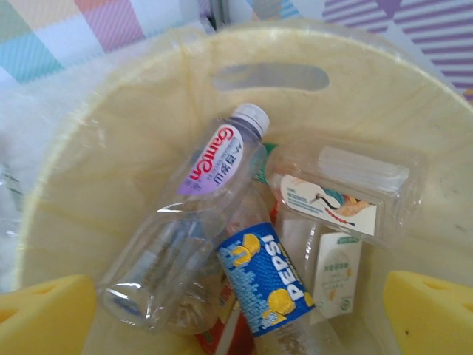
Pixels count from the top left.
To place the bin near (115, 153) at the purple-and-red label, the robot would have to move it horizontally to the right in the image.
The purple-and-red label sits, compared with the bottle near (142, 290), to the right in the photo.
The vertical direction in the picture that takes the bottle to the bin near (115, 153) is up.
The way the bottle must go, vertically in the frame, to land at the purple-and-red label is up.
